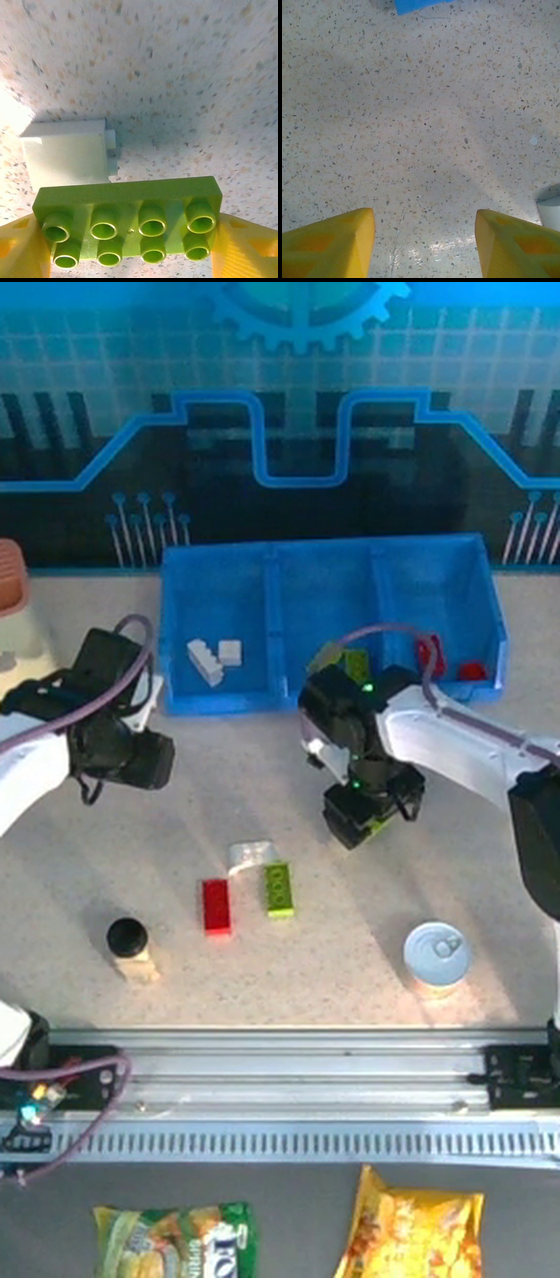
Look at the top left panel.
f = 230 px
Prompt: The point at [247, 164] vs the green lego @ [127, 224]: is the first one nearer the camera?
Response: No

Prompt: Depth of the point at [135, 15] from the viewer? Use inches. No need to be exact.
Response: 4 in

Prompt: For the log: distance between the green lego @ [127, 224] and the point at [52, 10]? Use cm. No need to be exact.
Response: 9 cm

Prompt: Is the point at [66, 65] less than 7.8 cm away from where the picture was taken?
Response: No

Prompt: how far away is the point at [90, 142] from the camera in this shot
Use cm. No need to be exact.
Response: 11 cm

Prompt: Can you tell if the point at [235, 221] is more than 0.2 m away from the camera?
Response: No

